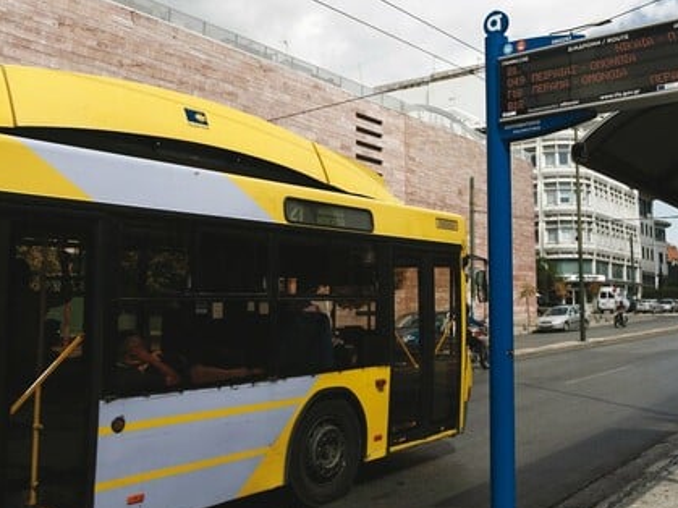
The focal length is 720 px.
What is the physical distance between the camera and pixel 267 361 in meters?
6.03

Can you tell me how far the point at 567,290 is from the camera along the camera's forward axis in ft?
232

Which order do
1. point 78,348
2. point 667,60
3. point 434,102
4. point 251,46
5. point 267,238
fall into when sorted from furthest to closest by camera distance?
point 434,102, point 251,46, point 267,238, point 78,348, point 667,60

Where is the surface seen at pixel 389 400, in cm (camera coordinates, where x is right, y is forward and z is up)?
(51, 727, -149)

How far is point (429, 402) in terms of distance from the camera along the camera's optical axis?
7.74m

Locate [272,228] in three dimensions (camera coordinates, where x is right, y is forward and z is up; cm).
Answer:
(-55, 606, 21)

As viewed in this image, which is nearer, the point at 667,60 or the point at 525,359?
the point at 667,60

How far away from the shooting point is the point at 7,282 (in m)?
4.41

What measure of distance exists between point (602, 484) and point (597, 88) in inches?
196

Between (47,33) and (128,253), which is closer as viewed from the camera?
(128,253)

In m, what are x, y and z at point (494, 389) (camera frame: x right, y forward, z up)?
(0.83, 3.77, -0.72)

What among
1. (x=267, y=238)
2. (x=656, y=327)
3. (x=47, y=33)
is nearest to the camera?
(x=267, y=238)

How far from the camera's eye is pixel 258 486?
5965 millimetres

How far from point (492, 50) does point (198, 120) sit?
3233mm

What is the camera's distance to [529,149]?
240 ft

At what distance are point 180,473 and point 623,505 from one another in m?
3.72

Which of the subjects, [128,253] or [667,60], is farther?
[128,253]

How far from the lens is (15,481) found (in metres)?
4.39

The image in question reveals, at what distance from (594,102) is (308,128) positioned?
26.1 meters

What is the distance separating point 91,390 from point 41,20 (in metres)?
17.7

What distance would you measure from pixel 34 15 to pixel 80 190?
56.2ft

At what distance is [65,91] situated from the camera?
5.46 m

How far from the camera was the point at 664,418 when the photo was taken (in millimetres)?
10968
